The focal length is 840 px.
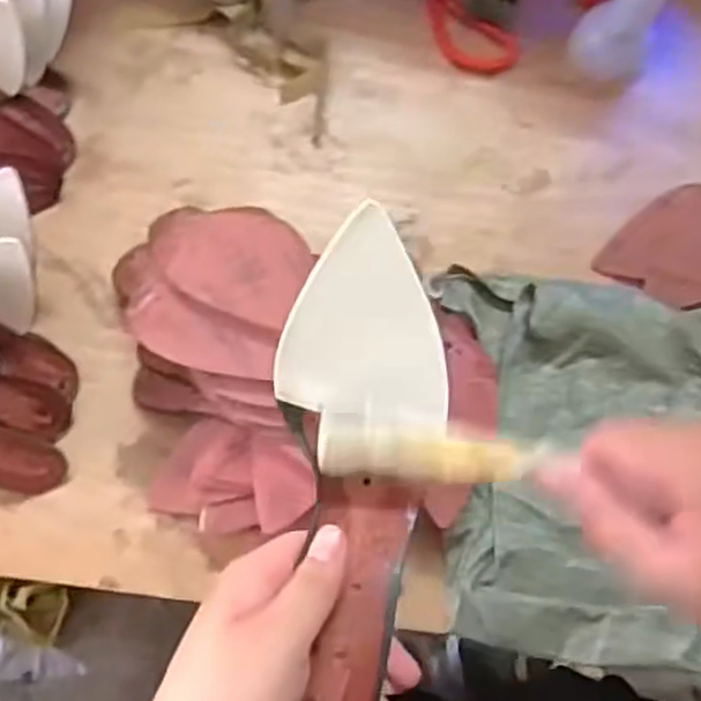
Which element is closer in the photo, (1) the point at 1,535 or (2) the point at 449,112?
(1) the point at 1,535

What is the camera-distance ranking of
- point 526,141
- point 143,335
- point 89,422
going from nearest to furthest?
1. point 143,335
2. point 89,422
3. point 526,141

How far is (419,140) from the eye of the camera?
2.457ft

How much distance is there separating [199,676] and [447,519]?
0.303 metres

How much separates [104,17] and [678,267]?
545 mm

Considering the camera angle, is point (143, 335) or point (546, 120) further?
point (546, 120)

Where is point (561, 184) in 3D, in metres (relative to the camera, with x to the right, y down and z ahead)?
(0.182, -0.143, 0.730)

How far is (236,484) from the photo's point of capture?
1.945 feet

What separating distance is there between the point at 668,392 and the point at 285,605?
426mm

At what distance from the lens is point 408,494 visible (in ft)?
1.280

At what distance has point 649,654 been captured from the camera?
24.00 inches

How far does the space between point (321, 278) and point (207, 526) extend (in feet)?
0.972

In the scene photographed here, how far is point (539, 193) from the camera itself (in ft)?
2.401

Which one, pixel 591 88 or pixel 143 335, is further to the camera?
pixel 591 88

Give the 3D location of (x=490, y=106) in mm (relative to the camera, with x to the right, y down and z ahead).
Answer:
(126, -220, 764)

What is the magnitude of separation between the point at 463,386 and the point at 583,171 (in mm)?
244

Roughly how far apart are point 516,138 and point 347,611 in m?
0.514

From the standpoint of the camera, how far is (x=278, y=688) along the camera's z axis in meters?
0.334

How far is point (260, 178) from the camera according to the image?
726mm

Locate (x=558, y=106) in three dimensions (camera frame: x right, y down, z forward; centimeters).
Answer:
(18.6, -21.8, 76.1)

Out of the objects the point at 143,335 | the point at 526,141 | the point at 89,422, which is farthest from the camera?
the point at 526,141

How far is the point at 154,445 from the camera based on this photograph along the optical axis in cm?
66.1

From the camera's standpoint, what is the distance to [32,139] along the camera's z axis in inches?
26.57
